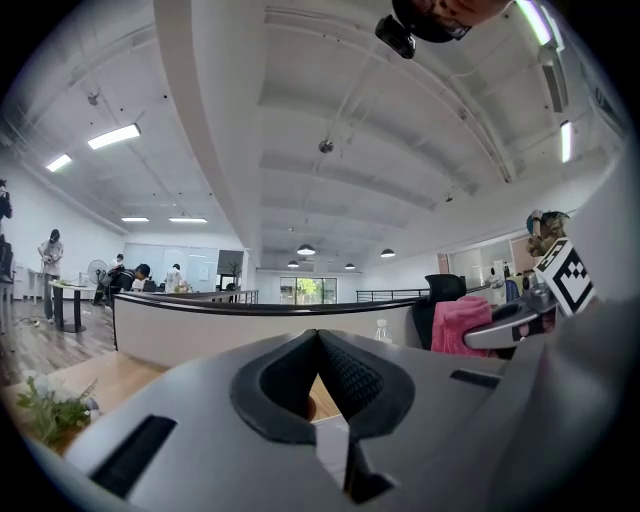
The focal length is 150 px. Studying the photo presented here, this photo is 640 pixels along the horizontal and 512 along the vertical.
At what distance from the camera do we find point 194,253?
3.95 meters

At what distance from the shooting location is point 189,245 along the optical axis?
12.931 feet

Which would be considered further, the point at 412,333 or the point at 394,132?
the point at 394,132

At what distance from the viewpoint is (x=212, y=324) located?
463mm

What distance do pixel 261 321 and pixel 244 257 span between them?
4.34m

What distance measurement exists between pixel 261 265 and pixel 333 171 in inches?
170.48

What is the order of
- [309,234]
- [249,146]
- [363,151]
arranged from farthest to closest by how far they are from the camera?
[309,234] > [363,151] > [249,146]

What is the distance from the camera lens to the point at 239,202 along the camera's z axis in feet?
6.82

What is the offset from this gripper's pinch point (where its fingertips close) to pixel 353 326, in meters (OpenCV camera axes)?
(0.154, 0.240, 0.493)

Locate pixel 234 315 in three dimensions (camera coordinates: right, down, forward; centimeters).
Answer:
(-29.7, 21.1, 49.6)

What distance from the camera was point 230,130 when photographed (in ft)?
3.56

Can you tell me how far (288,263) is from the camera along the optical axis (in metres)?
5.95

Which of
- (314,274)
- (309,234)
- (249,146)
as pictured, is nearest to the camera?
(249,146)

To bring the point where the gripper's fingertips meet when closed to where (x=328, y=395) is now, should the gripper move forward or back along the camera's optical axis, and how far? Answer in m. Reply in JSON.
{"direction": "forward", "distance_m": 0.260}

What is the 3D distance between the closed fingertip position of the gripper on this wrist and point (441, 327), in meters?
0.18

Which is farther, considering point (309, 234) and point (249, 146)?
point (309, 234)

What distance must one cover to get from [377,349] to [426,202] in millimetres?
5521

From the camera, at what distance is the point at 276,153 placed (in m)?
2.55

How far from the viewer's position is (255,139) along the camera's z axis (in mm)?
2034

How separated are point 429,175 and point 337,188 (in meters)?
2.31

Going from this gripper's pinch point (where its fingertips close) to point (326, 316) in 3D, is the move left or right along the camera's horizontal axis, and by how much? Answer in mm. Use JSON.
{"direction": "right", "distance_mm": 36}

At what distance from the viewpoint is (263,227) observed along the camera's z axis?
16.401 feet

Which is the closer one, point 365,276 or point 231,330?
point 231,330

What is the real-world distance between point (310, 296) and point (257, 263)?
95.35 inches

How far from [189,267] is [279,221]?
126.03 inches

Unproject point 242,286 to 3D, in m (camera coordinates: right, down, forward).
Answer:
(-2.131, 0.831, 4.117)

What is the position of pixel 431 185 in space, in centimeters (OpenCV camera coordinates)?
(304.4, -191.2, 316.8)
